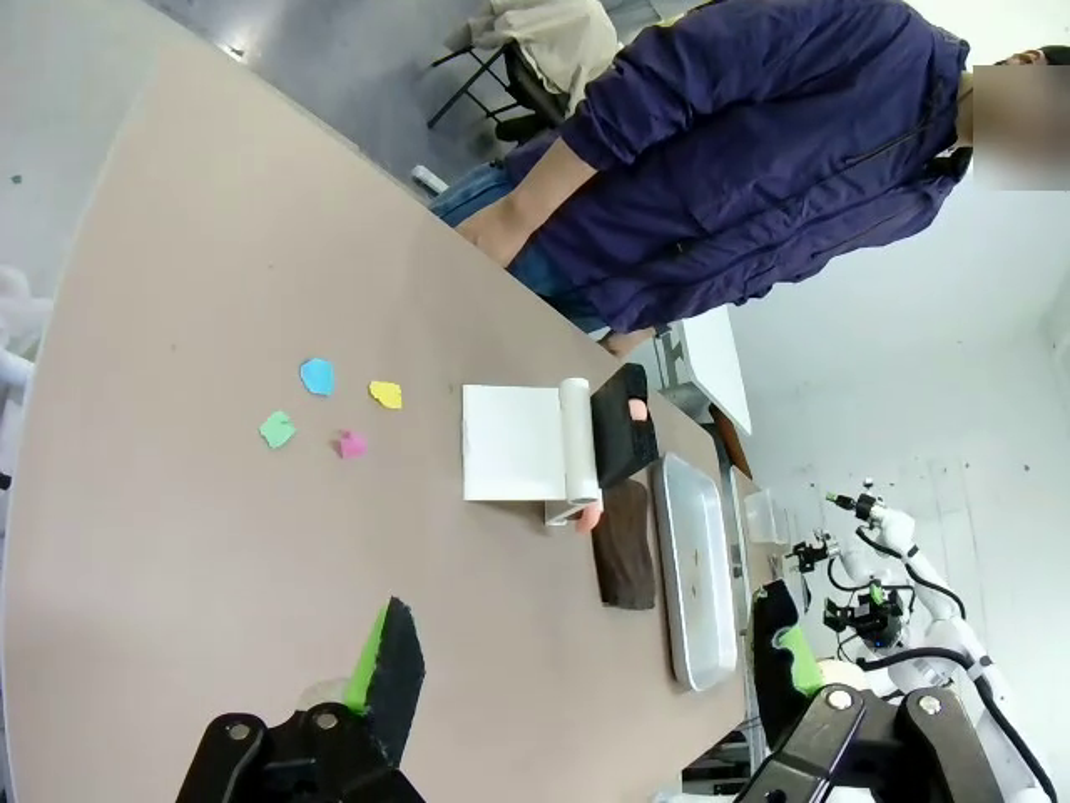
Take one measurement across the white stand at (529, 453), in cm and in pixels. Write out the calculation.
Real size ≈ 11.0 cm
Endpoints: (463, 458), (593, 449)
Size in the image = √((593 - 463)² + (458 - 449)²) = 130 px
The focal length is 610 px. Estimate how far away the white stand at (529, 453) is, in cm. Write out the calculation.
Depth = focal length × real size / size in the image = 610 × 11.0 / 130 = 51.6 cm
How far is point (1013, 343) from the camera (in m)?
2.933
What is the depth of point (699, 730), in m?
0.799
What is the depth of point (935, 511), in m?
2.992
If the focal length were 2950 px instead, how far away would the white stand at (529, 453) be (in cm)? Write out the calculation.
Depth = focal length × real size / size in the image = 2950 × 11.0 / 130 = 249.6 cm
